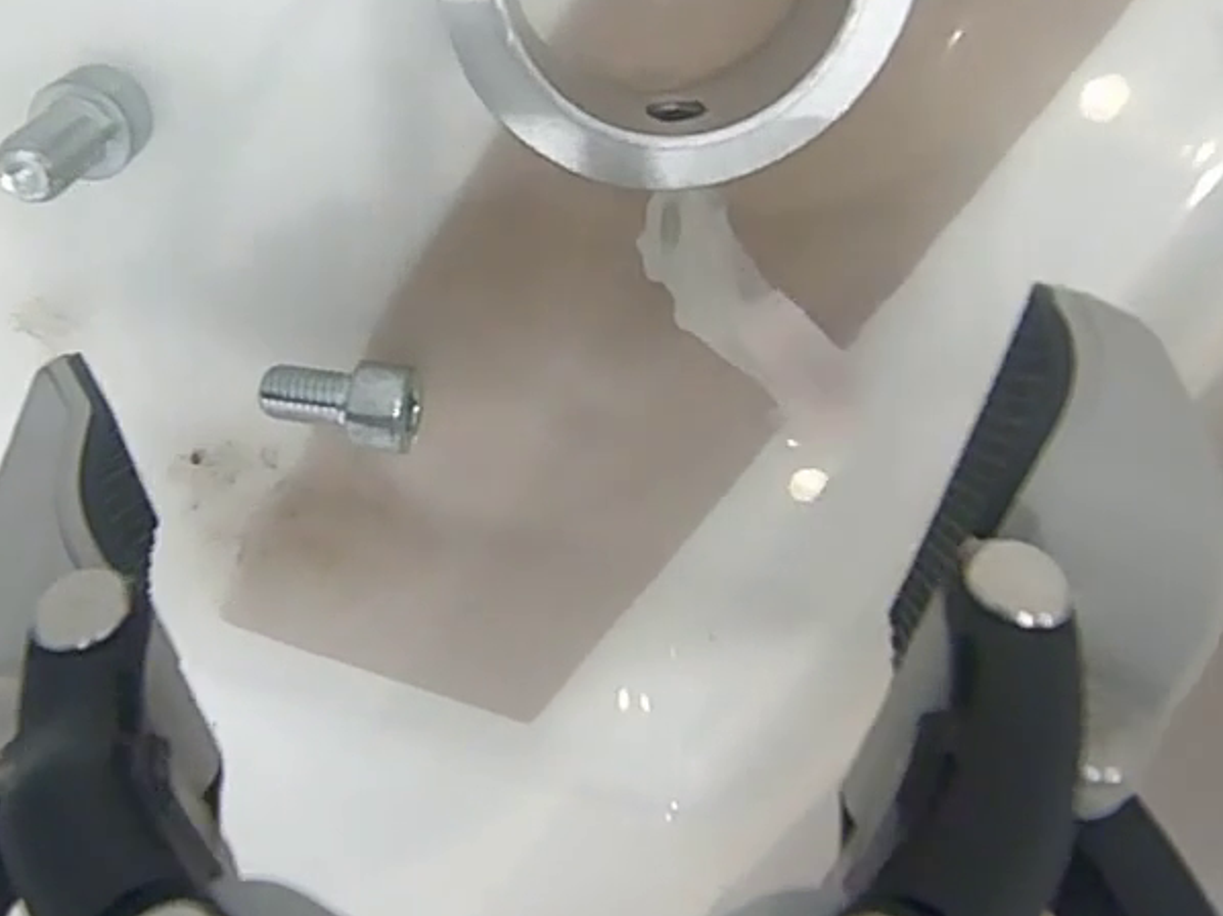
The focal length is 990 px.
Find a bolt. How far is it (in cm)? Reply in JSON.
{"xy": [377, 399], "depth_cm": 13.6}
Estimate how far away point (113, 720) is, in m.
0.077
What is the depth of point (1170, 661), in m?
0.079
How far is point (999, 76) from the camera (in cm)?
12.3
